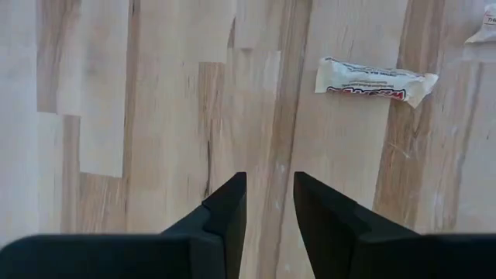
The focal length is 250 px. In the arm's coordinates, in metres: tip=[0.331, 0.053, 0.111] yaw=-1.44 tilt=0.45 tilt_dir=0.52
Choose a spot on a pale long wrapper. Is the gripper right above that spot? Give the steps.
Pale long wrapper: at (404, 85)
Spot straight below the gripper: (285, 171)
Offset right in the image ≈ 0.093 m
Offset up in the image ≈ 0.068 m
Image right, in the arm's axes = (cos(yaw), sin(yaw)) = (cos(-1.44), sin(-1.44)) = (0.130, -0.991)
Image up, in the arm's axes = (-sin(yaw), cos(yaw)) = (0.991, 0.130)
Move = offset right × image right + offset up × image up = 0.093 × (0.130, -0.991) + 0.068 × (0.991, 0.130) = (0.079, -0.083) m
Target = tip + move = (0.331, 0.053) + (0.079, -0.083) = (0.410, -0.030) m
Length of the move = √(0.079² + (-0.083)²) = 0.115 m
Lined up (within 0.02 m)? 0.115 ≥ 0.02, so no
